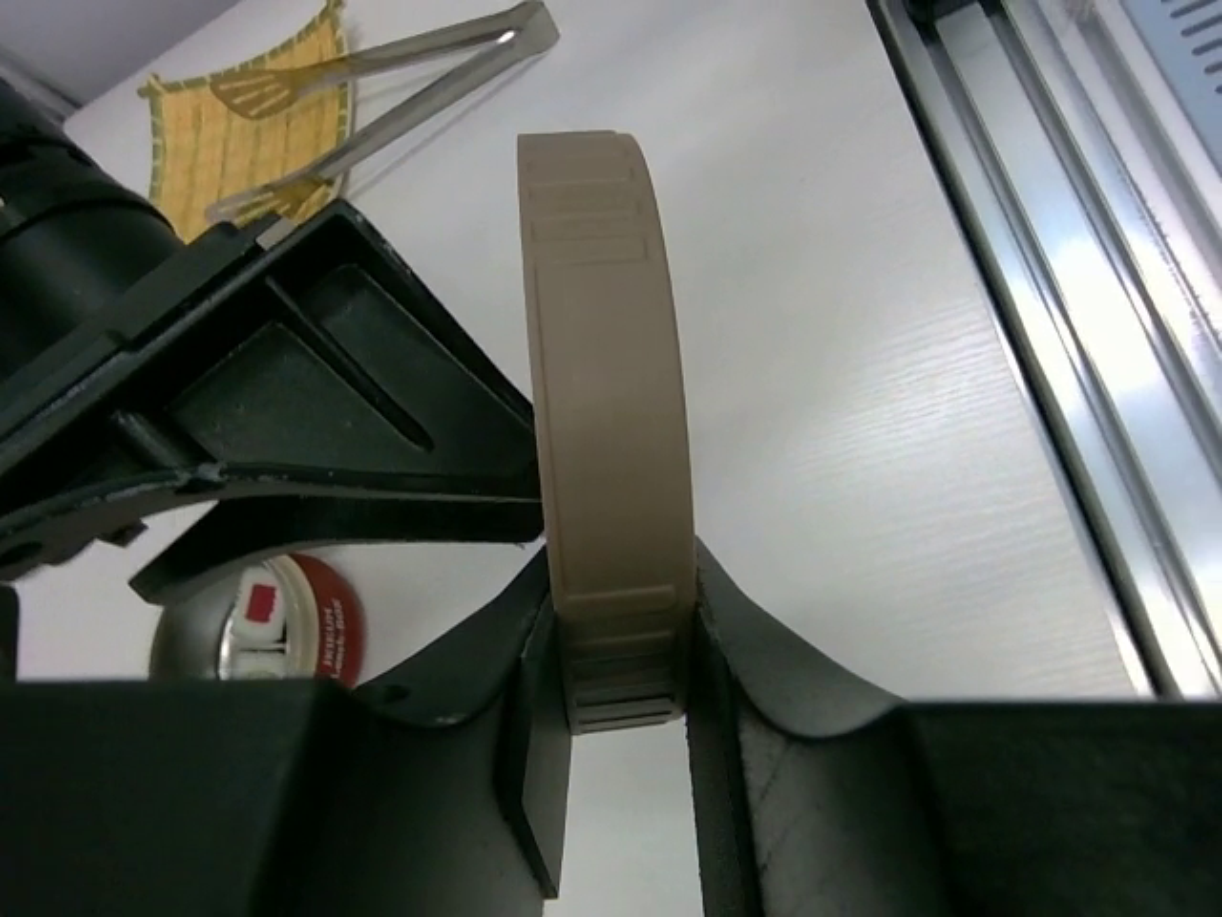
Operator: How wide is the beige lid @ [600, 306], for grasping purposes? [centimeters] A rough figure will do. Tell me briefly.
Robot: A gripper closing on the beige lid @ [600, 306] needs an opening of about 2 centimeters.
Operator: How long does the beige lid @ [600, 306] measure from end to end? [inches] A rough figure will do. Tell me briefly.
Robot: The estimate for the length of the beige lid @ [600, 306] is 4 inches.
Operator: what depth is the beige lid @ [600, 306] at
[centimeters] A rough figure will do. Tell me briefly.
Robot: The depth of the beige lid @ [600, 306] is 10 centimeters.
